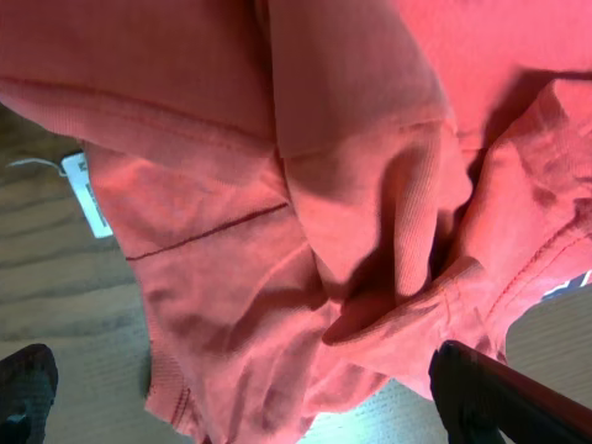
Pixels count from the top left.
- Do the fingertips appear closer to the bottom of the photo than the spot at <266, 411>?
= no
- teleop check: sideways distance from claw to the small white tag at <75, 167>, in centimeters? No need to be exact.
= left: 6
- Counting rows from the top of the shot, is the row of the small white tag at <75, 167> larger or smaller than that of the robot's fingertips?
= smaller
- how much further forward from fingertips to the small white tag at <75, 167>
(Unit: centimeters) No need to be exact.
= 7
